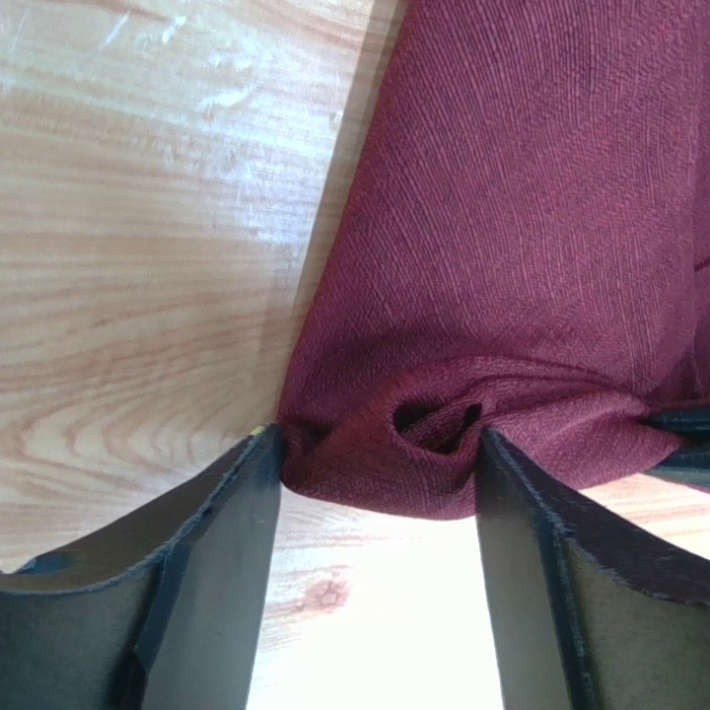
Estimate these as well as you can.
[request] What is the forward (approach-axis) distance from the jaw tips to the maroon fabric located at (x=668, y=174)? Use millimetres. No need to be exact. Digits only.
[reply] 69
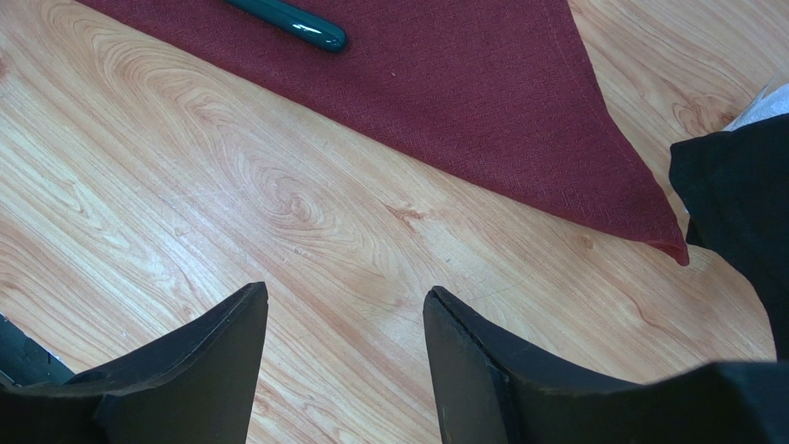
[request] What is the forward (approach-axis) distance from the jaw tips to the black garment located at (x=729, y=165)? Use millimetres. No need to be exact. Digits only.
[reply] 28
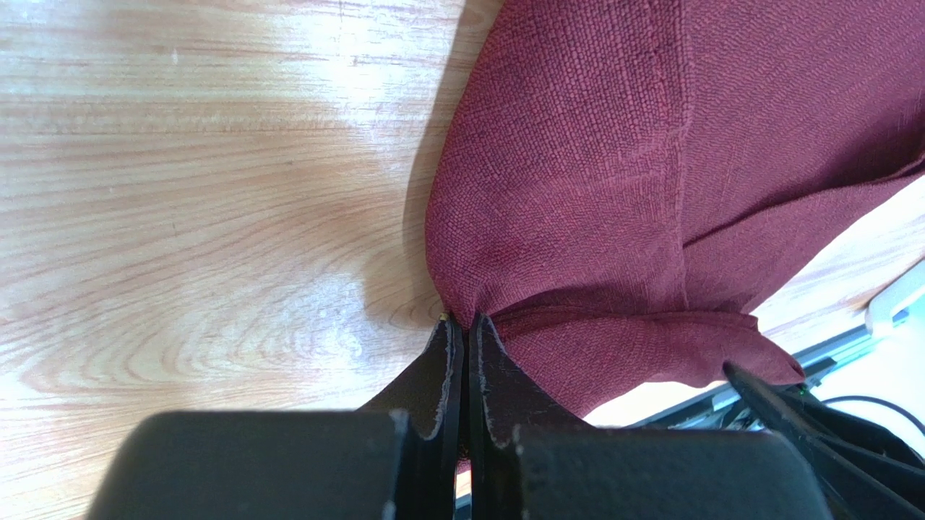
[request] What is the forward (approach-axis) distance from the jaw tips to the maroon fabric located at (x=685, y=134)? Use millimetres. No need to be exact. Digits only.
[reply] 43
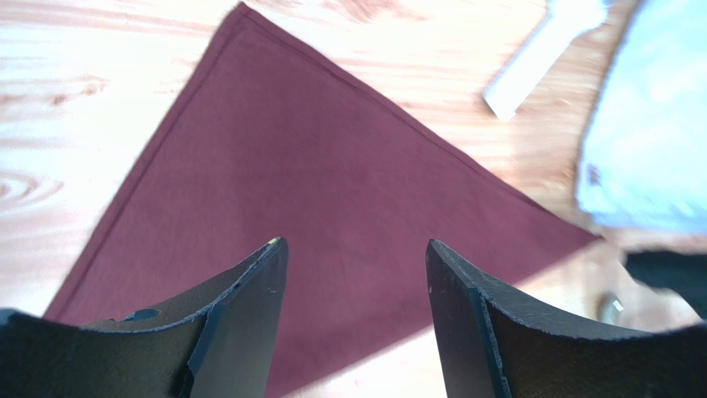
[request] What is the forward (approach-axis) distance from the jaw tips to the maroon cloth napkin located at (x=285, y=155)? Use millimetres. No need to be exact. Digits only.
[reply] 163
